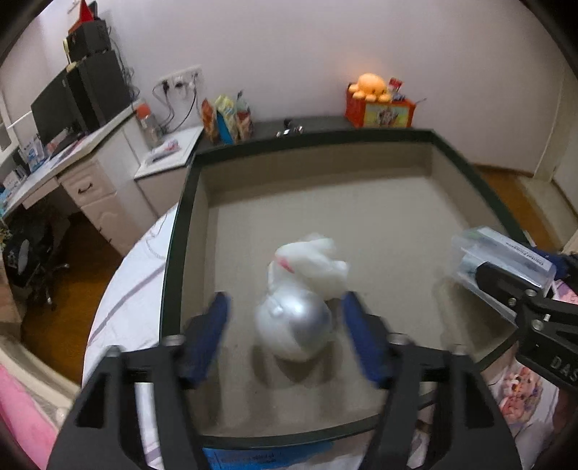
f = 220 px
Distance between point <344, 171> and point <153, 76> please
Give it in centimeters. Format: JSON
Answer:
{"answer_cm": 102.7}
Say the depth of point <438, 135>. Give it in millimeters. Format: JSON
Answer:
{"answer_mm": 169}
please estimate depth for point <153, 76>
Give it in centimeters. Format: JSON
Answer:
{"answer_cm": 66.0}
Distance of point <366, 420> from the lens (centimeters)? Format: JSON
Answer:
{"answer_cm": 8.5}
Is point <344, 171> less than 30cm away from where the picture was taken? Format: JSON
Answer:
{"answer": true}
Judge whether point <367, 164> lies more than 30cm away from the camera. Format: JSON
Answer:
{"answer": false}
